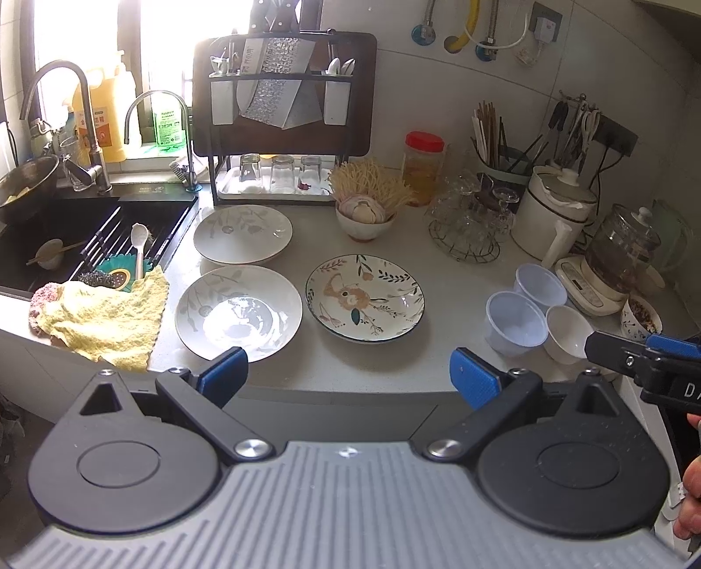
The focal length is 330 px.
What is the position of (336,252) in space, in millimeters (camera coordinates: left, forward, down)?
(24, 615, -42)

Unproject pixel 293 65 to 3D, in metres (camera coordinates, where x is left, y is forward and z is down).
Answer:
(0.103, 0.510, -0.386)

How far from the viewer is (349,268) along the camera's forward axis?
0.56 m

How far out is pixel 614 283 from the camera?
54.5 cm

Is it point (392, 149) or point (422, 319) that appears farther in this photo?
point (392, 149)

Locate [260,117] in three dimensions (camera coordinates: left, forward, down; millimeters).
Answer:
(177, 579, -312)

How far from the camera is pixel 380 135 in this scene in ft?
2.49

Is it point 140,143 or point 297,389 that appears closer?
point 297,389

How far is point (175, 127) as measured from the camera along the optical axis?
0.73 meters

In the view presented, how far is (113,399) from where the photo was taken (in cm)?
7.4

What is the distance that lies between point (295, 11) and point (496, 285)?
0.65m

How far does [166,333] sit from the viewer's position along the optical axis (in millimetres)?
428

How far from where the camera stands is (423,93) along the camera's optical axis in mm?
686

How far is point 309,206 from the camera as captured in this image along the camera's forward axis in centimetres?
72.0

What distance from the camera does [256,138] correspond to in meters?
0.66

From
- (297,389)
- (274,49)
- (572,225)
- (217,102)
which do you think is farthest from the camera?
(572,225)

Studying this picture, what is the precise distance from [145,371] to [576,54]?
1163 mm

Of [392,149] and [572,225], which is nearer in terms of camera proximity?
[572,225]

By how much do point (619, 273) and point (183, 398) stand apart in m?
0.78

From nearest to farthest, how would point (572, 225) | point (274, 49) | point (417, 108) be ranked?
1. point (274, 49)
2. point (572, 225)
3. point (417, 108)

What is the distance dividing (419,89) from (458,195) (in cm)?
30.1

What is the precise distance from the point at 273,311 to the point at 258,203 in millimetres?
321

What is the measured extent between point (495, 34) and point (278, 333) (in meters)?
0.80
